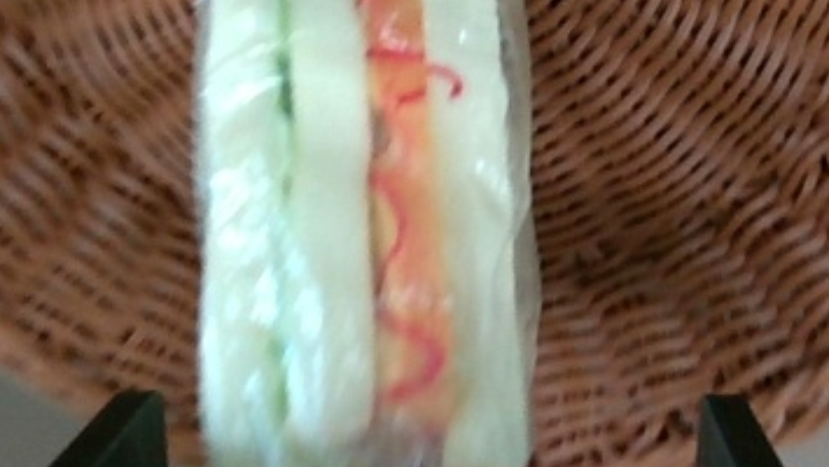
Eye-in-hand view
[request] As viewed from the wrist camera, by how much is the basket seen at <804, 12> above or below the gripper's line?
a. 6.8 cm down
b. 6.8 cm up
[reply] b. 6.8 cm up
[request] Which way must you shift to be aligned with the basket seen at <804, 12>: left or right?
a. right
b. left
[reply] a. right
[request] how far to strafe and how far to raise or lower to aim at the sandwich seen at <365, 129>
a. 1.0 cm to the left, 5.4 cm up
b. 1.0 cm to the left, 5.4 cm down
[reply] a. 1.0 cm to the left, 5.4 cm up
